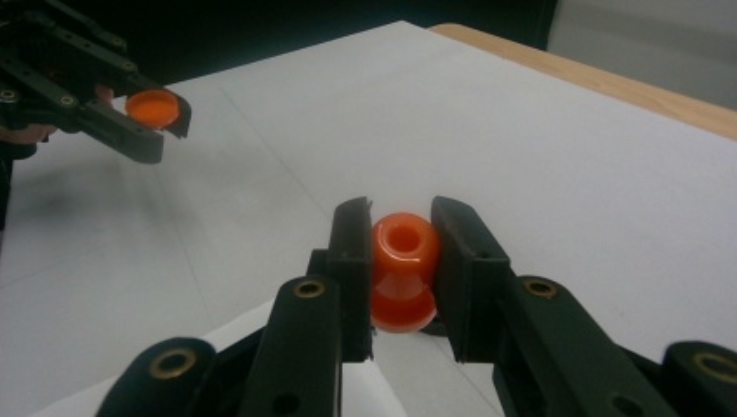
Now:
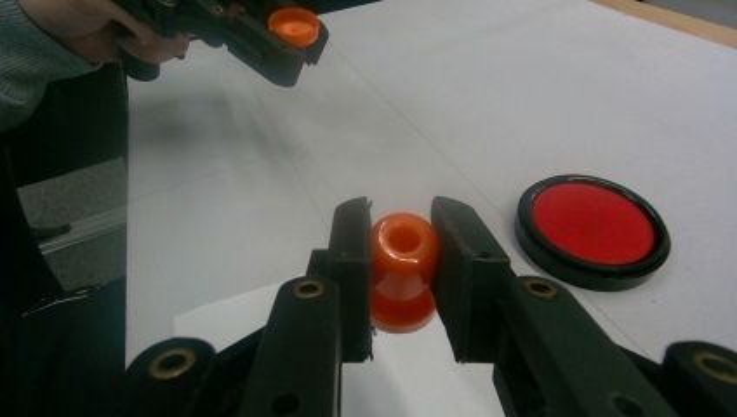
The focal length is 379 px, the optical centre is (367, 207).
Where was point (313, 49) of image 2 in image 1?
[176, 126]
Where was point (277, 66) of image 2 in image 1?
[137, 147]
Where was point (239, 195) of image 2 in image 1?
[121, 269]
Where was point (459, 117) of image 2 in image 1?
[345, 168]
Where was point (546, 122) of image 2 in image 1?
[423, 167]
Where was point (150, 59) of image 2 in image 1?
[20, 142]
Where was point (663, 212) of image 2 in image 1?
[514, 248]
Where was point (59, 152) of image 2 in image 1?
out of view
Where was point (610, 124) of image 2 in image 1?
[478, 165]
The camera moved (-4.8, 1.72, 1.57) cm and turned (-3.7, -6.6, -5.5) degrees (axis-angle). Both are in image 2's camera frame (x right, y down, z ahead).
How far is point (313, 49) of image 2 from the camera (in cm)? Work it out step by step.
Match in image 1: (176, 126)
Lens distortion: small
Without the rotation = (176, 126) rotated by (3.7, 6.6, 5.5) degrees = (235, 89)
Shift in x = 235 − 313 = -78 px
Pixels from centre = 235 − 367 = -132 px
Depth = (focal length × move right − pixels from centre × move ahead) ÷ shift = (379 × (-4.8) − (-132) × 1.57) ÷ (-78) = (-1819.2 − (-207.24)) ÷ (-78) = -1611.96 ÷ (-78) = 20.7 cm
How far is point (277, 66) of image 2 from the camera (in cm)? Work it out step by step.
Match in image 1: (137, 147)
Lens distortion: small
Without the rotation = (137, 147) rotated by (3.7, 6.6, 5.5) degrees = (198, 107)
Shift in x = 198 − 277 = -79 px
Pixels from centre = 198 − 367 = -169 px
Depth = (focal length × move right − pixels from centre × move ahead) ÷ shift = (379 × (-4.8) − (-169) × 1.57) ÷ (-79) = (-1819.2 − (-265.33)) ÷ (-79) = -1553.87 ÷ (-79) = 19.7 cm
